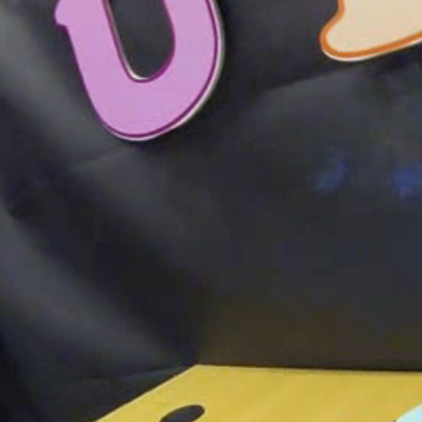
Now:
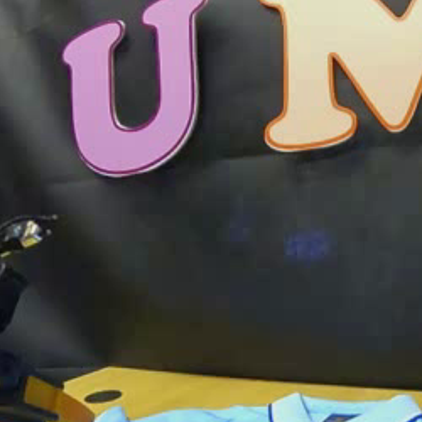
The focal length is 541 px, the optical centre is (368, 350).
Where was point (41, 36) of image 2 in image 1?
[29, 6]
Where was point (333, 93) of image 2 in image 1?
out of view
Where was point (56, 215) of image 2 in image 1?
[92, 199]
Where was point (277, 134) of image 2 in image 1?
[338, 39]
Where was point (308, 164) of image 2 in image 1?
[393, 74]
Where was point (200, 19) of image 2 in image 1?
out of view
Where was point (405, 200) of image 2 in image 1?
out of view
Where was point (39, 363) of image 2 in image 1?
[115, 371]
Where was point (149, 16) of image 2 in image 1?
out of view
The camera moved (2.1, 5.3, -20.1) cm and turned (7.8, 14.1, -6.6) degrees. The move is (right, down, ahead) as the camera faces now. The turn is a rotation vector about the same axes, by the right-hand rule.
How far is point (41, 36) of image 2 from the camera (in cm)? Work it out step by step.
Match in image 1: (29, 6)
Lens distortion: too large to triangulate
Estimated depth ≈ 66.6 cm
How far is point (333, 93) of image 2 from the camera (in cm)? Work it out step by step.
Match in image 1: out of view, so can't triangulate
Estimated depth ≈ 59.5 cm
